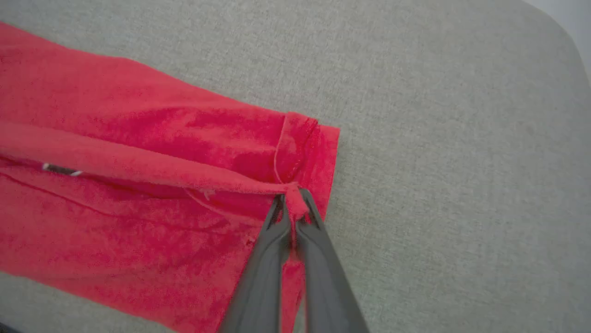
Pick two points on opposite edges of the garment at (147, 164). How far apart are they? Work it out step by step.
Real size ≈ 14.4 cm
Edge pixels: (103, 303), (175, 78)
Size in pixels = √((175 - 103)² + (303 - 78)²) = 236 px
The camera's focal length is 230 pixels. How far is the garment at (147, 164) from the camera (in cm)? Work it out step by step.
Depth = focal length · real size / size in pixels = 230 · 14.4 / 236 = 14.0 cm
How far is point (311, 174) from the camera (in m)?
0.141
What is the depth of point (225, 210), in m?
0.132
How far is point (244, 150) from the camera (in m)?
0.137
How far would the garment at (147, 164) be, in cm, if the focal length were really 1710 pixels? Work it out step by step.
Depth = focal length · real size / size in pixels = 1710 · 14.4 / 236 = 104.3 cm
